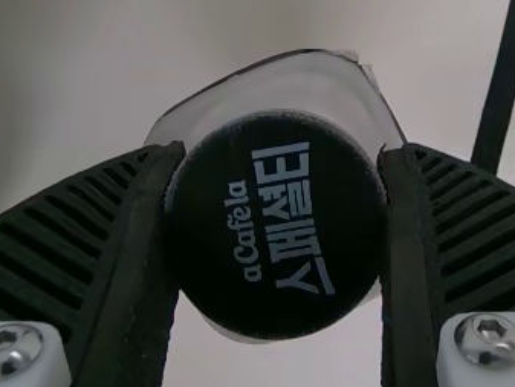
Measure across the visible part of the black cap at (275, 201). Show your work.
Physical size ≈ 3.9 cm
Opposite edges: (275, 112), (275, 338)
Size in the image = 338 - 112 = 226 px
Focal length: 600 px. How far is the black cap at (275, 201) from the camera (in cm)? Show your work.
Distance from the camera = focal length * physical size / size in the image = 600 * 3.9 / 226 = 10.4 cm
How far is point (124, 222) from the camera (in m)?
0.093
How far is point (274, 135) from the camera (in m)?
0.096
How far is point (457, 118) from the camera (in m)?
0.383
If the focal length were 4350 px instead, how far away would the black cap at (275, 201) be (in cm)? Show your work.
Distance from the camera = focal length * physical size / size in the image = 4350 * 3.9 / 226 = 75.1 cm
